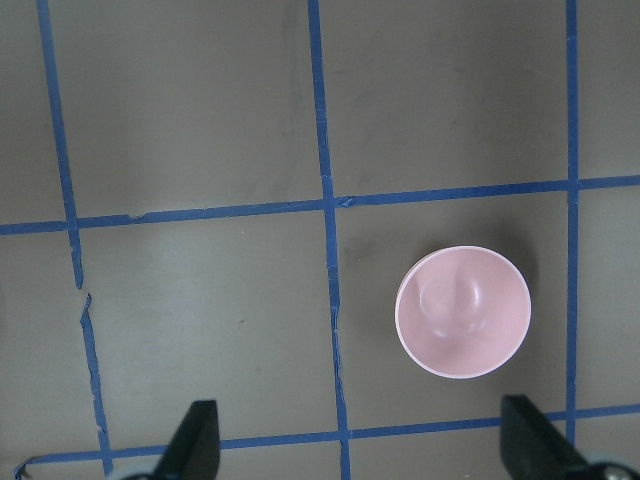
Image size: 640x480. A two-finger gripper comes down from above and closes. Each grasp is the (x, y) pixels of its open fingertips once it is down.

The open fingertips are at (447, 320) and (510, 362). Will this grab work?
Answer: Yes

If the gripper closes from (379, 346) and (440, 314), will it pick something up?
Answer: Yes

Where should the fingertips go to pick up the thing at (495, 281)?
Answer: [[454, 305], [508, 250]]

